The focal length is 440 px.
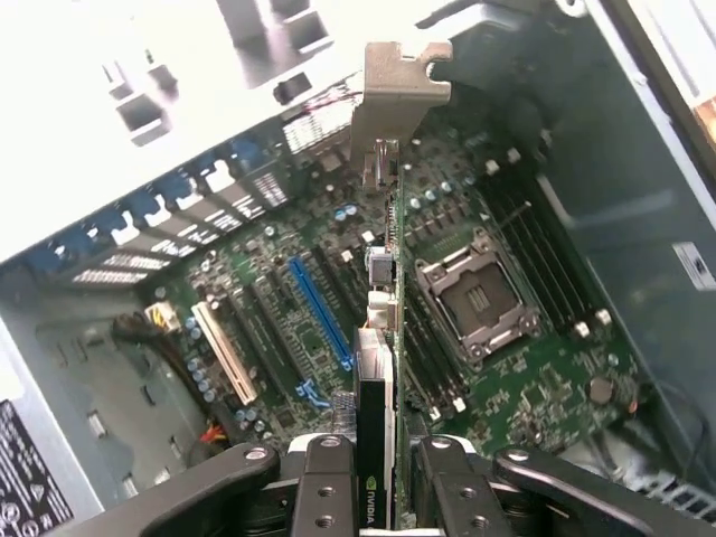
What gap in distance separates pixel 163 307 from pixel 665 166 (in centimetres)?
33.8

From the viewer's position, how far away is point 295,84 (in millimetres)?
209

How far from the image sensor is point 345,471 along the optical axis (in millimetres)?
92

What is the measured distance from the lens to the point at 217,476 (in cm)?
8.9

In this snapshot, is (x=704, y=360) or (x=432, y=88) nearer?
(x=432, y=88)

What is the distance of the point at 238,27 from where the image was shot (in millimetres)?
360

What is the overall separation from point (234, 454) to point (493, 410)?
30.1cm

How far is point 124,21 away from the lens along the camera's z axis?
361mm

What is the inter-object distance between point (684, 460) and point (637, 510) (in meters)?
0.371

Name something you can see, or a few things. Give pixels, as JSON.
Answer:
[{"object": "gpu", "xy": [378, 380]}]

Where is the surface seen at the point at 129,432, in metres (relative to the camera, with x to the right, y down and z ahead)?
(-0.132, 0.092, 0.253)

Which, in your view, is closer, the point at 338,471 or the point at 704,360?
the point at 338,471

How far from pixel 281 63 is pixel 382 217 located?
16.2 centimetres

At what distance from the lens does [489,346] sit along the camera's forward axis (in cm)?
35.3

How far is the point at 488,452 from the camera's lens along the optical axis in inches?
13.89

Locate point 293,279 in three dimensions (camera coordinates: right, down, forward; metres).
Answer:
(-0.051, 0.004, 0.354)

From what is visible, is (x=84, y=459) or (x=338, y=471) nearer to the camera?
(x=338, y=471)

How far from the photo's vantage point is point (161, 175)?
8.12 inches
